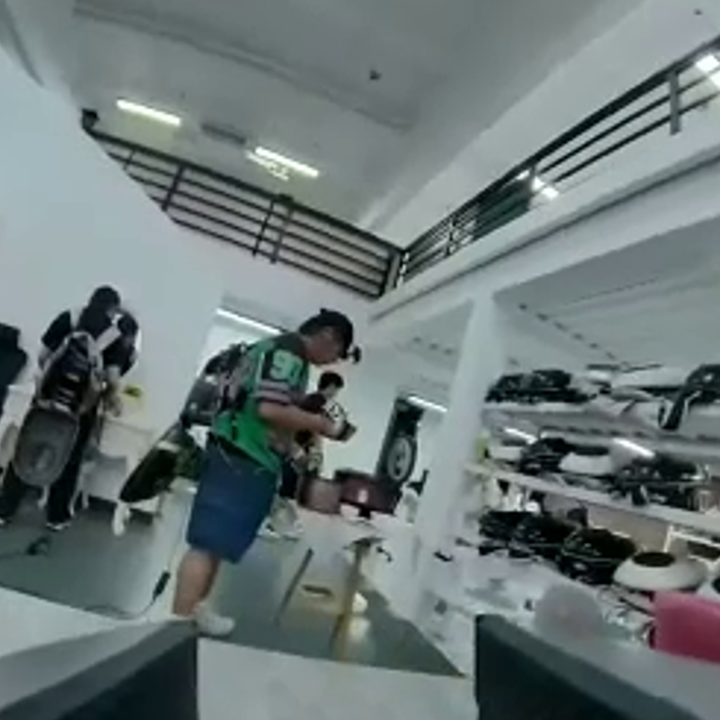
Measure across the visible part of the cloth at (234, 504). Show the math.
Real size ≈ 29.0 cm
Opposite edges: (197, 490), (263, 516)
Apparent size = √((263 - 197)² + (516 - 490)²) = 71 px
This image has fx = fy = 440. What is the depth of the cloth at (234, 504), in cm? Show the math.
Depth = focal length · real size / apparent size = 440 · 29.0 / 71 = 179.7 cm
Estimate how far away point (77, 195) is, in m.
2.848
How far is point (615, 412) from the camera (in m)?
1.812
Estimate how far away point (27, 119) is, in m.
2.591
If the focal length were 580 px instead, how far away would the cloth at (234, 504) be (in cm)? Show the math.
Depth = focal length · real size / apparent size = 580 · 29.0 / 71 = 236.9 cm
